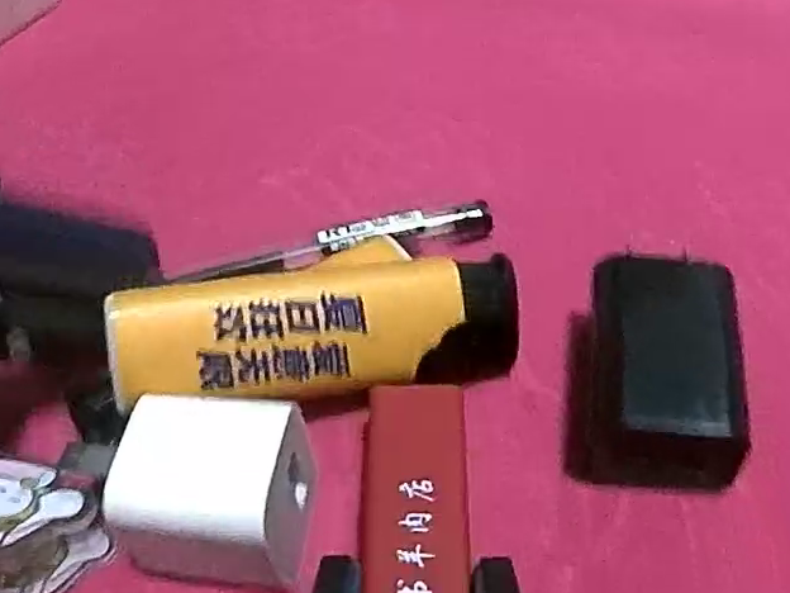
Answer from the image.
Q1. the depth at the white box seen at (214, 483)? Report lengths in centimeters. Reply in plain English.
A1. In this image, the depth of the white box seen at (214, 483) is roughly 12.0 cm.

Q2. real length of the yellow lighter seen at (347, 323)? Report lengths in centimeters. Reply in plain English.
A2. The span of the yellow lighter seen at (347, 323) along its longest direction is 8.0 cm.

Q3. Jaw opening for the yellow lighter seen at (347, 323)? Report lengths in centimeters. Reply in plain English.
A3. For the yellow lighter seen at (347, 323), the width is 2.5 cm.

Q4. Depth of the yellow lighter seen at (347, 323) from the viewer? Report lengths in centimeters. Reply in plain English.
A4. From where the picture was taken, the yellow lighter seen at (347, 323) is about 14.7 cm away.

